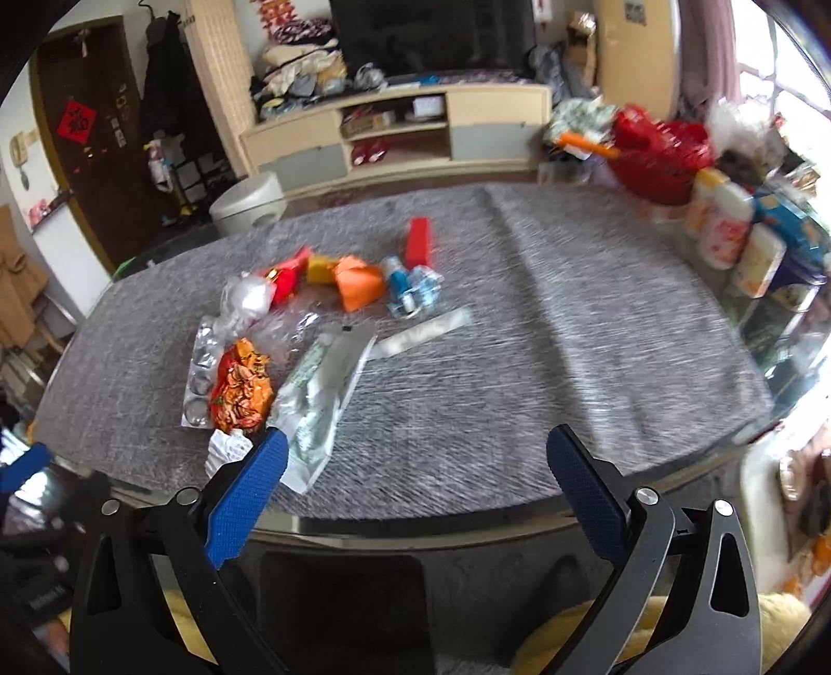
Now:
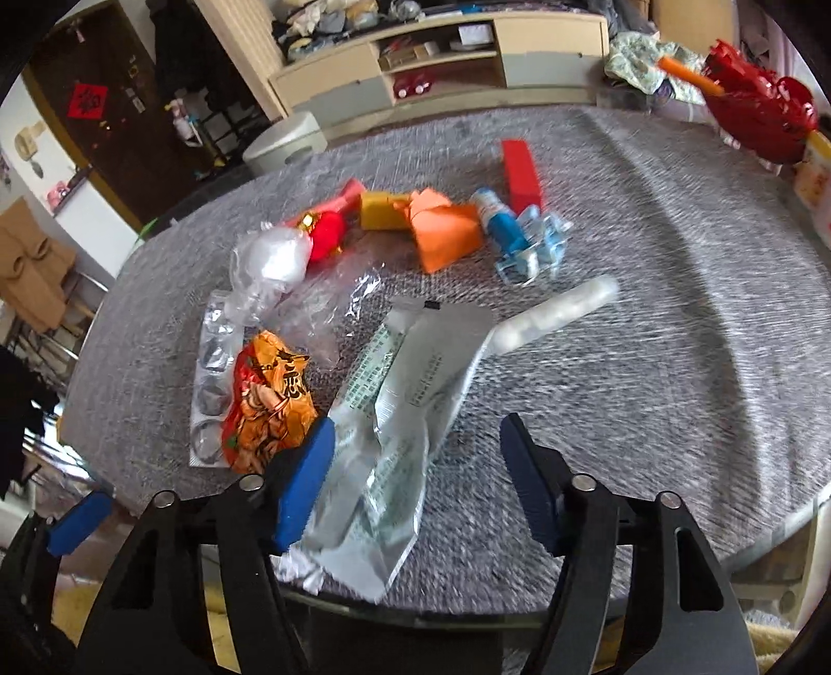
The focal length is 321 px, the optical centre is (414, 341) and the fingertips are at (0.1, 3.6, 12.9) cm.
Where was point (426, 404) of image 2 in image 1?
[338, 386]
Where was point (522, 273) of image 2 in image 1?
[407, 310]
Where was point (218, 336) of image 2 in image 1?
[206, 346]
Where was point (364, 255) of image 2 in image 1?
[307, 299]
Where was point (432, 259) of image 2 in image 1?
[350, 302]
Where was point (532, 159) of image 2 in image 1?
[429, 233]
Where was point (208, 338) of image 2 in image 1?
[199, 346]
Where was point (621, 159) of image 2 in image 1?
[503, 226]
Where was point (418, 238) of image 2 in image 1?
[341, 288]
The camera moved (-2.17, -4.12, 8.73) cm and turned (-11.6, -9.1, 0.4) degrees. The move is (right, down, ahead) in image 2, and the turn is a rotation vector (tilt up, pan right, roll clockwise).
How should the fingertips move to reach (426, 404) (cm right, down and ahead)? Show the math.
Same point in image 1: (338, 386)
Lens distortion: small
With the camera's turn undone = (338, 386) rotated by (11.6, 9.1, -0.4) degrees = (391, 321)
Parallax in y = 321 − 404 = -83 px
Pixels from centre = 321 − 341 = -20 px
Depth = (focal length × move down − pixels from centre × move ahead) / parallax = (321 × (-4.12) − (-20) × 8.73) / (-83) = (-1322.52 − (-174.6)) / (-83) = -1147.92 / (-83) = 13.8 cm
Right of the camera = (x − centre x) × depth / focal length = (426 − 414) × 13.8 / 321 = 0.5 cm
Down from the camera = (y − centre y) × depth / focal length = (404 − 341) × 13.8 / 321 = 2.7 cm
From the fingertips = (right, down, depth) − fingertips = (0.5, 2.7, 13.8) − (0.1, 3.6, 12.9) = (0.4, -0.9, 0.9) cm
Between the fingers? maybe
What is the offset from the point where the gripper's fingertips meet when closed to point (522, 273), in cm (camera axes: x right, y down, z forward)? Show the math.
Same point in image 1: (407, 310)
Lens distortion: too large to triangulate
Depth by eye ≈ 15.2 cm
Right of the camera ≈ 5.4 cm
Down from the camera ≈ -3.4 cm
From the fingertips = (right, down, depth) − fingertips = (5.4, -3.4, 15.2) − (0.1, 3.6, 12.9) = (5.3, -7.0, 2.3) cm
Between the fingers? no
